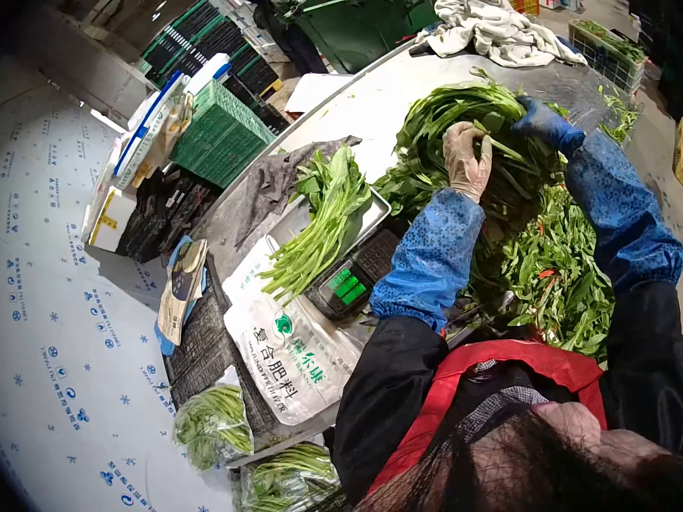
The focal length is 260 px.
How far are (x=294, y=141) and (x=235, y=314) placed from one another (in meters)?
0.776

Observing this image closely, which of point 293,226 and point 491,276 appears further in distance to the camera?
point 293,226

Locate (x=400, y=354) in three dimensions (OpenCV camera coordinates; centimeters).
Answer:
(7.2, 12.3, 30.4)

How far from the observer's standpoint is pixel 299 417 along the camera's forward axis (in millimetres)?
685

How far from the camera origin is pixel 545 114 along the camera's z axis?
0.821 feet

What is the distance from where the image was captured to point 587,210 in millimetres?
217

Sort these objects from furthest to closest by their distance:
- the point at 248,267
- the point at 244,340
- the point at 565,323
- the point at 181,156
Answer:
the point at 181,156, the point at 248,267, the point at 244,340, the point at 565,323

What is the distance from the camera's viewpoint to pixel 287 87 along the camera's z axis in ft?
8.971

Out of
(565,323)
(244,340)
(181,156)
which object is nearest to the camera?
(565,323)

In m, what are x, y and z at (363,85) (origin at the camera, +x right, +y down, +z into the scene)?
(0.098, -0.793, 1.031)

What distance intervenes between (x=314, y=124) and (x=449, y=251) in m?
0.950

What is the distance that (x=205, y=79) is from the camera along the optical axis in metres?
1.302

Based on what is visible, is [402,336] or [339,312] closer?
[402,336]

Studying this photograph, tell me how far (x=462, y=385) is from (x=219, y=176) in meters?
1.544

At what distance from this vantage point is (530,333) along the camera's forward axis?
682mm

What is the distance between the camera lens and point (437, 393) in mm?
233

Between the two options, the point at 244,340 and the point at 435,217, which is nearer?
the point at 435,217

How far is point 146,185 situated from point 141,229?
11.68 inches

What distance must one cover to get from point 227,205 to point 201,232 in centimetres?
21.6

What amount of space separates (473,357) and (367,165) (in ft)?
2.499

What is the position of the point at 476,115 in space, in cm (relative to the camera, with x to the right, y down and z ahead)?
(23.2, -24.4, 36.2)

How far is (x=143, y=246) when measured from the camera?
1349mm

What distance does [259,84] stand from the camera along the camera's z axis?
2.565 m
